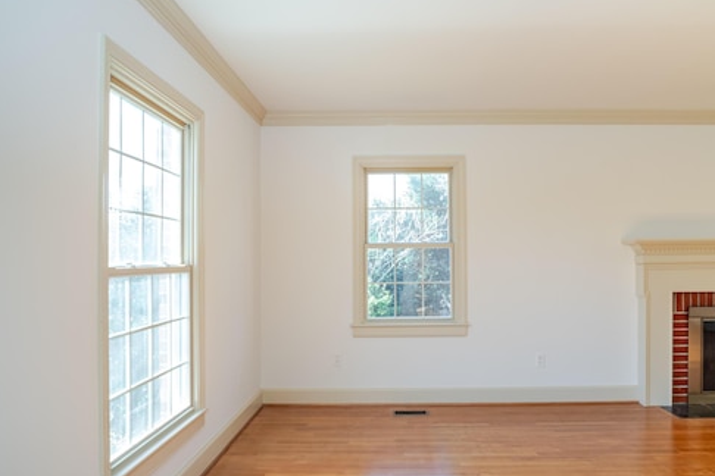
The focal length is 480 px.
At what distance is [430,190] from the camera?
4.52 meters

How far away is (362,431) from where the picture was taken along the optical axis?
3.71 m

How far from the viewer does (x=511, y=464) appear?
118 inches

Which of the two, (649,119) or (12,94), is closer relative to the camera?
(12,94)

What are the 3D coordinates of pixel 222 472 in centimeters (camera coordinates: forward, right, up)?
(306, -85, -149)

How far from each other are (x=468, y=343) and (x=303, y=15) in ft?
10.1

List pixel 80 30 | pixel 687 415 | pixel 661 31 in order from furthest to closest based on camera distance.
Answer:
pixel 687 415 → pixel 661 31 → pixel 80 30

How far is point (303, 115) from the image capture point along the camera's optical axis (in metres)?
4.49

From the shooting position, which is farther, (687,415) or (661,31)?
(687,415)

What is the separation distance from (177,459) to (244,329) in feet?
4.54

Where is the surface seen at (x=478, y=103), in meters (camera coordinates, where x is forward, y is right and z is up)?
(4.10, 1.06, 1.17)

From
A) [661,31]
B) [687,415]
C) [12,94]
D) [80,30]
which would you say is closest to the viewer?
[12,94]

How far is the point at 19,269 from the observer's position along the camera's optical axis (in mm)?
1616

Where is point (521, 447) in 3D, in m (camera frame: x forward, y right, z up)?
(3.29, 1.18, -1.50)

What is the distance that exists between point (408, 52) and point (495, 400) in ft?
10.2

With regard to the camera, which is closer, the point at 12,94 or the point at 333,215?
the point at 12,94

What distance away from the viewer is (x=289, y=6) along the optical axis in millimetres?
2628

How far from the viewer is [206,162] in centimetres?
323

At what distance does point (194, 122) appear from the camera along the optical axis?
9.97 ft

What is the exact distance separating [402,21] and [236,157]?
5.69 ft

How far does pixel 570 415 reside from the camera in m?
3.97

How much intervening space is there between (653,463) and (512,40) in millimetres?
2880

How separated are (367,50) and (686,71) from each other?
2.32 meters
